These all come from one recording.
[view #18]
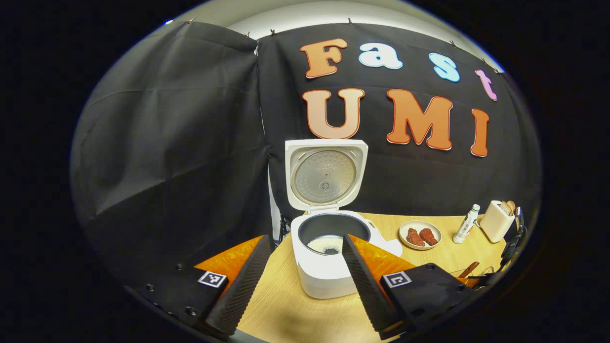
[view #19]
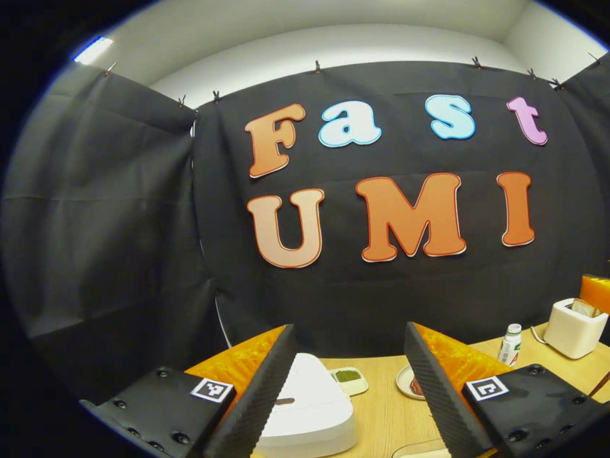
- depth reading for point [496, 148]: 558 mm
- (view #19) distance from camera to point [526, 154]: 508 mm
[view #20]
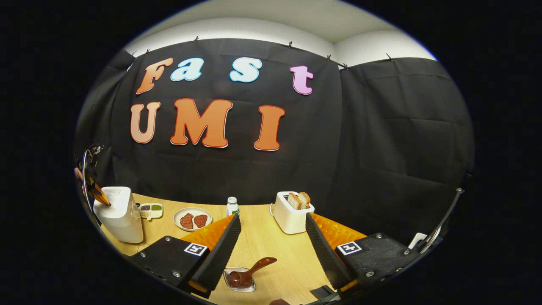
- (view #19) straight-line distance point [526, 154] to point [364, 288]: 836 mm
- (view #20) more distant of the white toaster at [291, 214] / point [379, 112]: point [379, 112]
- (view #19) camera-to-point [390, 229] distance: 720 mm
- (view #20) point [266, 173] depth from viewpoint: 839 mm
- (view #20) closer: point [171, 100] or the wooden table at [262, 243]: the wooden table at [262, 243]
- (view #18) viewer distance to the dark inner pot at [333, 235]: 507 mm
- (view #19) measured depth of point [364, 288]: 757 mm
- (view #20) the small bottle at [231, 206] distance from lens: 480 mm
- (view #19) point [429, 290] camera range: 663 mm
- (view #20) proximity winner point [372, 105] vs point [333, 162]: point [372, 105]
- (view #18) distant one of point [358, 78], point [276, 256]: point [358, 78]
